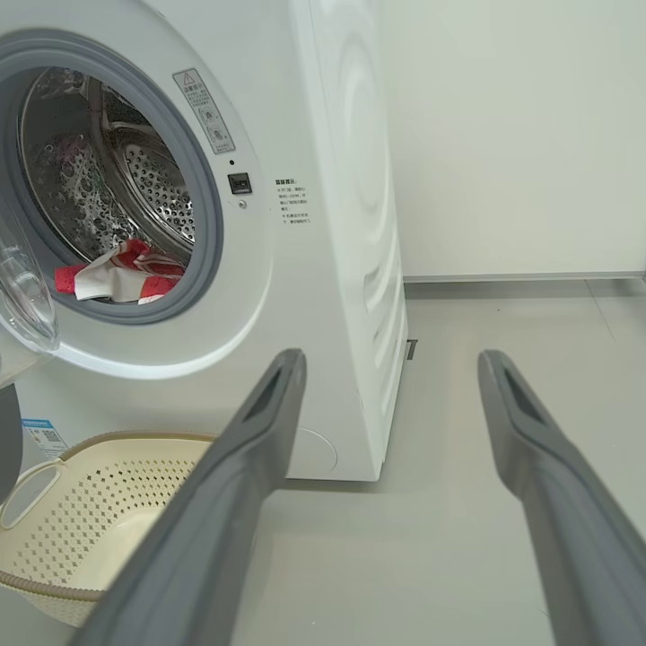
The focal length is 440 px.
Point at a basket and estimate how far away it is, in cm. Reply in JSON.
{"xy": [53, 553], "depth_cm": 55.1}
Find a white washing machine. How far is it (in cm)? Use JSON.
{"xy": [232, 171], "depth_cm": 43.6}
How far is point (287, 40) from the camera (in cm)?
34.8
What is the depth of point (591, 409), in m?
0.745
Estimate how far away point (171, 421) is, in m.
0.620
